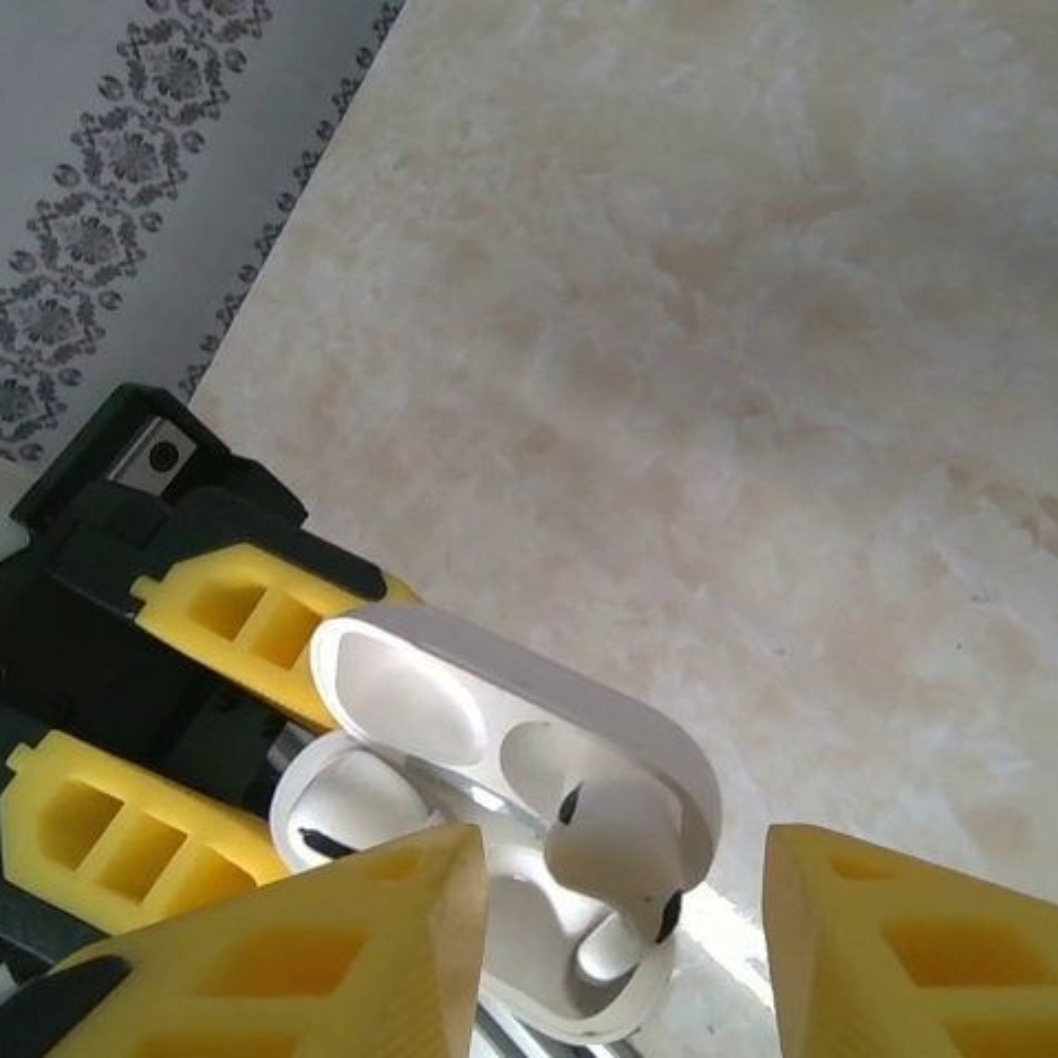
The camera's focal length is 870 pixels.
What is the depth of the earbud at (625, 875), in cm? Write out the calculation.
Physical size ≈ 1.3 cm
Edge pixels: (567, 886), (680, 865)
Apparent size = √((680 − 567)² + (886 − 865)²) = 115 px
Depth = focal length × physical size ÷ apparent size = 870 × 1.3 ÷ 115 = 9.8 cm
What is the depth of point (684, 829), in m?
0.102
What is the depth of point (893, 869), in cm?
7.8
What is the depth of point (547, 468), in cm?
44.1
